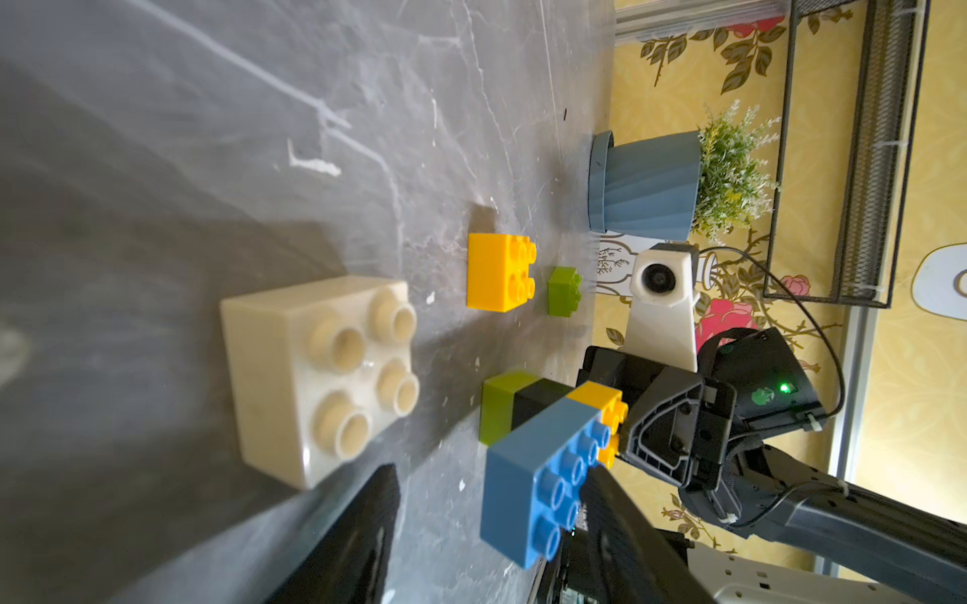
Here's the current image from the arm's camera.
Query: left/right + up/down from the tool axis to the blue brick @ 539,464
Result: right by 0.016 m; up by 0.000 m
Query: How far ahead of the fingertips, along the gripper's axis, is the blue brick @ 539,464?
Result: 0.006 m
Query: What is the depth gap between the gripper fingertips and the green brick @ 501,386, along the approach direction only?
Result: 0.072 m
Query: How big is the sideways gap from the hand to the green brick @ 501,386, and which way?
Result: right by 0.009 m
